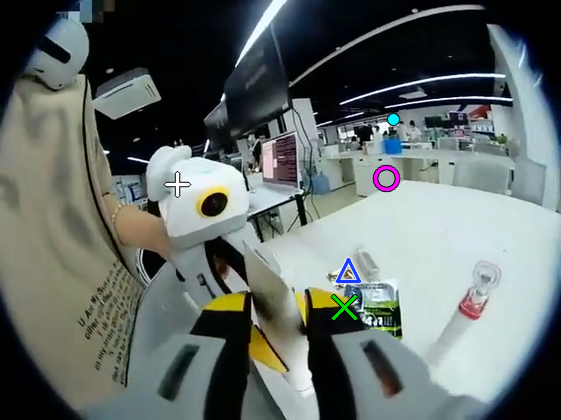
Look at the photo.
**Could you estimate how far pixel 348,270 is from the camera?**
407 mm.

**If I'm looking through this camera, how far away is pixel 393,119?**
4389 mm.

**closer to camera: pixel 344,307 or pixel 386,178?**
Pixel 344,307.

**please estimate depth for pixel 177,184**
115 mm.

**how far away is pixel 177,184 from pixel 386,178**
2885 mm.

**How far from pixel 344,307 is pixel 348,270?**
362 mm.

